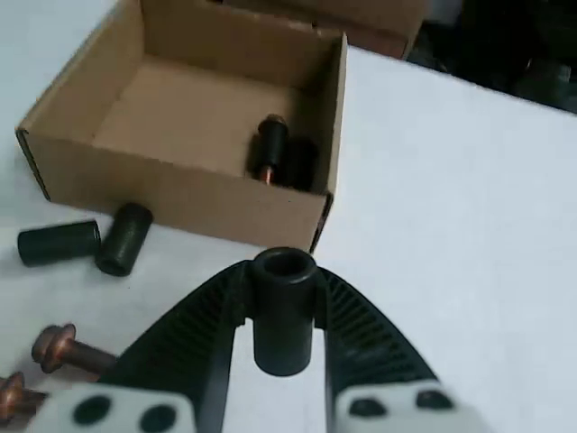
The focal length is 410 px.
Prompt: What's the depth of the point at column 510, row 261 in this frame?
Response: 25.1 cm.

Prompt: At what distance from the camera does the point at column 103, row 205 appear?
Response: 21.5 cm.

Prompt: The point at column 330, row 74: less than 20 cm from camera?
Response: No.

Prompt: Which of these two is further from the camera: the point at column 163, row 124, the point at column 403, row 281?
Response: The point at column 163, row 124.

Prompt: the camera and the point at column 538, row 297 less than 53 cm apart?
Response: Yes.

